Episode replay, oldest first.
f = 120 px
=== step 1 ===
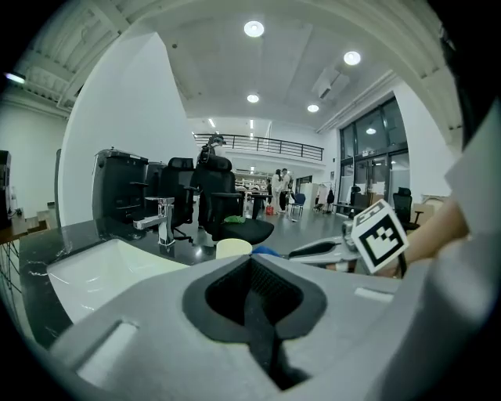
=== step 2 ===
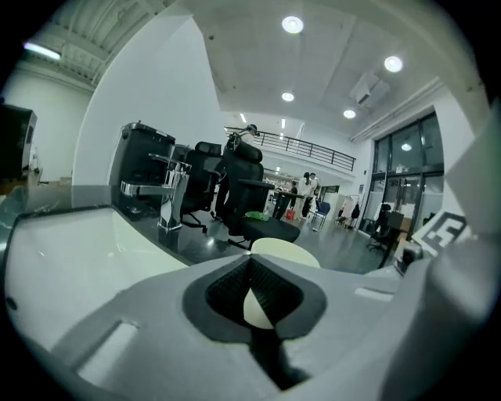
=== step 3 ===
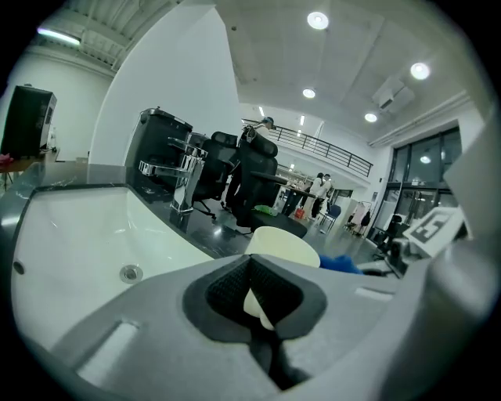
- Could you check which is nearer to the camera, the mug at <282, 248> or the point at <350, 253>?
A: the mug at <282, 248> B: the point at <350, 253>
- A
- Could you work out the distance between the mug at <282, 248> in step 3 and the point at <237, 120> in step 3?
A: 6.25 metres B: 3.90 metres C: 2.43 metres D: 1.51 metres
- B
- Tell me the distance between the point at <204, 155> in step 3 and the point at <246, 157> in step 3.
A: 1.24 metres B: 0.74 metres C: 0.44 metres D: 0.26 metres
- B
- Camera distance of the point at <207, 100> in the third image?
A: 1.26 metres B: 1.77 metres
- B
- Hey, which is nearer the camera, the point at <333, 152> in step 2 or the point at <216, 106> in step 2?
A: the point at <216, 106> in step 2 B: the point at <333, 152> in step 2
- A
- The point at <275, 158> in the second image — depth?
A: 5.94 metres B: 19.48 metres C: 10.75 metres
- A
